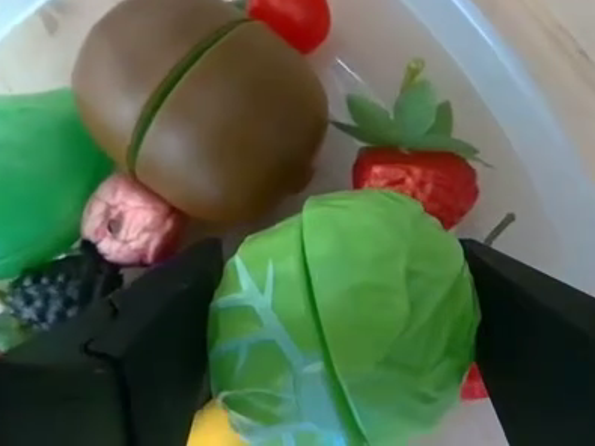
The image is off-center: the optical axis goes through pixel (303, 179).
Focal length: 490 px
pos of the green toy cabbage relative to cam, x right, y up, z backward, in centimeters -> (0.7, -2.1, -7.9)
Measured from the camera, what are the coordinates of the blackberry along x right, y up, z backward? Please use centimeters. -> (-6.0, -2.7, -11.8)
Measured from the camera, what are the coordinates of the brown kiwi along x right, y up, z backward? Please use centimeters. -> (-2.3, 1.8, -10.8)
